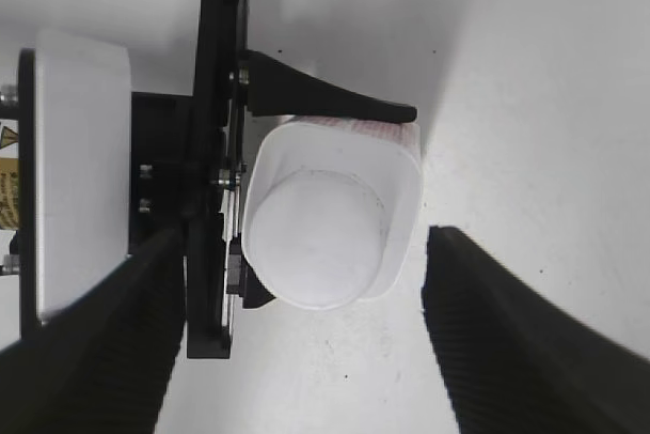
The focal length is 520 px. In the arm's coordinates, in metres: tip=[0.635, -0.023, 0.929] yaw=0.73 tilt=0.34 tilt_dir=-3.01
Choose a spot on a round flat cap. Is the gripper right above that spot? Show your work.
Round flat cap: pixel (319, 226)
Going straight down, the gripper lands at: (329, 227)
Error right in the image ≈ -0.003 m
Error up in the image ≈ 0.000 m
Image right, in the arm's axes = (cos(yaw), sin(yaw)) = (cos(0.73), sin(0.73)) = (0.745, 0.667)
Image up, in the arm's axes = (-sin(yaw), cos(yaw)) = (-0.667, 0.745)
Move = error right * image right + error up * image up = -0.003 * (0.745, 0.667) + 0.000 * (-0.667, 0.745) = (-0.002, -0.002) m
Target = tip + move = (0.635, -0.023) + (-0.002, -0.002) = (0.633, -0.025) m
Distance to move = sqrt((-0.002)^2 + (-0.002)^2) = 0.003 m
Lined up (within 0.02 m)? 0.003 < 0.02, so yes
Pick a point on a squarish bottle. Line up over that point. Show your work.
Squarish bottle: pixel (389, 161)
Going straight down, the gripper lands at: (329, 227)
Error right in the image ≈ 0.013 m
Error up in the image ≈ 0.013 m
Image right, in the arm's axes = (cos(yaw), sin(yaw)) = (cos(0.73), sin(0.73)) = (0.745, 0.667)
Image up, in the arm's axes = (-sin(yaw), cos(yaw)) = (-0.667, 0.745)
Move = error right * image right + error up * image up = 0.013 * (0.745, 0.667) + 0.013 * (-0.667, 0.745) = (0.001, 0.018) m
Target = tip + move = (0.635, -0.023) + (0.001, 0.018) = (0.636, -0.005) m
Distance to move = sqrt(0.001^2 + 0.018^2) = 0.018 m
Lined up already (within 0.02 m)? 0.018 < 0.02, so yes
